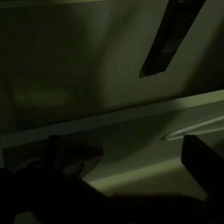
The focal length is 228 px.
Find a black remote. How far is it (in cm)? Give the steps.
Location: (168, 44)
Opposite edges: (157, 30), (180, 43)
Size in the image = sqrt((180 - 157)^2 + (43 - 30)^2) = 26 px
Actual size: about 4.8 cm
Distance = focal length * actual size / size in the image = 228 * 4.8 / 26 = 42.1 cm
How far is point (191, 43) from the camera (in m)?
0.482
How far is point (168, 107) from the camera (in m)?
0.248
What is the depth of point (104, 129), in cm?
23.9
